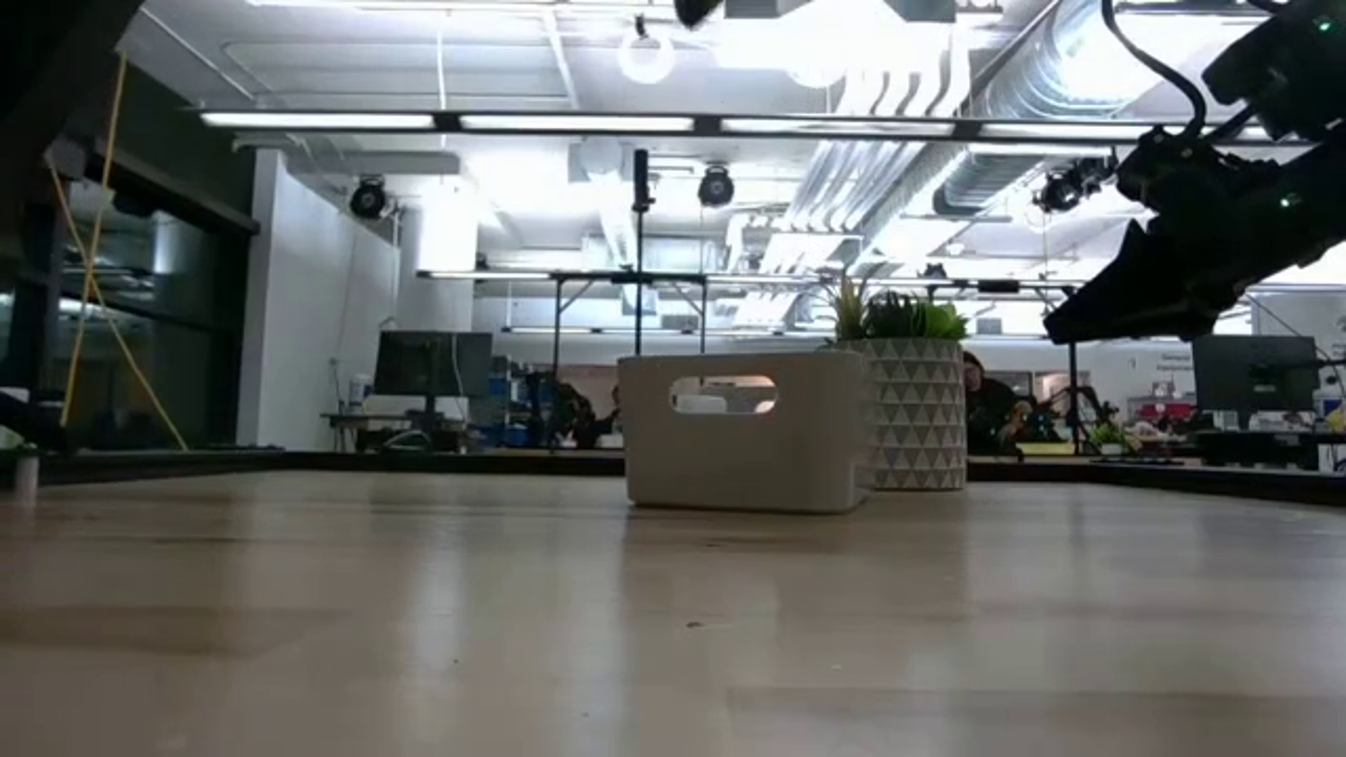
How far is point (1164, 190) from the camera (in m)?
0.364
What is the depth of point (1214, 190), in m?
0.353
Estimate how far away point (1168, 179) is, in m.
0.364
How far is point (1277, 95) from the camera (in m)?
0.393
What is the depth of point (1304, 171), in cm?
38.6
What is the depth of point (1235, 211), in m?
0.348
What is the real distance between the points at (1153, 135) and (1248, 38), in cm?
6.6
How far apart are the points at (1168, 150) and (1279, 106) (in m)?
0.059
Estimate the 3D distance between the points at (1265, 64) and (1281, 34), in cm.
1.5
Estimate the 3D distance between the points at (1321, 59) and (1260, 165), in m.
0.057
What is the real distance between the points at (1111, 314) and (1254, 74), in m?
0.155
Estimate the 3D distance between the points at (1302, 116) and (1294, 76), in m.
0.026
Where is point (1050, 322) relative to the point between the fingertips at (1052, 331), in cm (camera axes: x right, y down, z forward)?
-1.0, -0.4, -1.6
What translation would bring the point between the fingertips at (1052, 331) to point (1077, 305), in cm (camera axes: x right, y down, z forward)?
0.1, -1.4, -2.8
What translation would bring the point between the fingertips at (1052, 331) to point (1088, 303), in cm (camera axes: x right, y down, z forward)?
0.5, -1.5, -3.2
